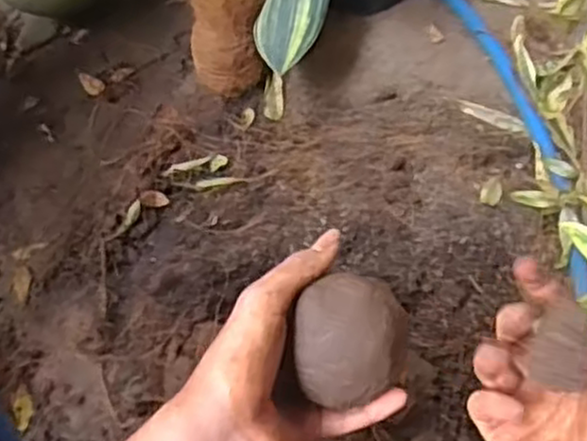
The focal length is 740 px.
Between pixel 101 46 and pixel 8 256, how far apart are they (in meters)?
0.28

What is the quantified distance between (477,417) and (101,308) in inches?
16.41

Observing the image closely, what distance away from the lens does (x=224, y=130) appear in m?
0.80

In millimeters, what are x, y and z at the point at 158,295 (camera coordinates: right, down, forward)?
(-124, 67, 677)

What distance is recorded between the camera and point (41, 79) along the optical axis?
841 millimetres

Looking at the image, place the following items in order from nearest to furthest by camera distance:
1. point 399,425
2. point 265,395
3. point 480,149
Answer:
point 265,395
point 399,425
point 480,149

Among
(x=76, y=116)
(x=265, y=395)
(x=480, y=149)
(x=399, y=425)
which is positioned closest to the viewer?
(x=265, y=395)

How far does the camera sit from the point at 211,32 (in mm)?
768

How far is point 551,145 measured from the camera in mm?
744

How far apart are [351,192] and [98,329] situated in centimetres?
26.5

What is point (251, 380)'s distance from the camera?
341 mm

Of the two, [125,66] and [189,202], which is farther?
[125,66]

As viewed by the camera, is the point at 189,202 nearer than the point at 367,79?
Yes

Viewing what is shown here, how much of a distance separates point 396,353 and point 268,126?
0.46 metres

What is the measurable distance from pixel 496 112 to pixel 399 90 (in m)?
0.10

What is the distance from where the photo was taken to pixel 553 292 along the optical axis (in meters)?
0.40

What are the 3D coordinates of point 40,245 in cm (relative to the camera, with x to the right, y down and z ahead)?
(-26.0, 2.5, 75.1)

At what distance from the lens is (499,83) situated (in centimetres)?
79.8

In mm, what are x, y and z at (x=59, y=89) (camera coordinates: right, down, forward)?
(-270, -151, 831)

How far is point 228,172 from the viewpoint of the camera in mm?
747

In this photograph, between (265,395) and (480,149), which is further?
(480,149)

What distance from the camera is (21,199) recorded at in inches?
30.21

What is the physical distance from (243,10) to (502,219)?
0.33 metres
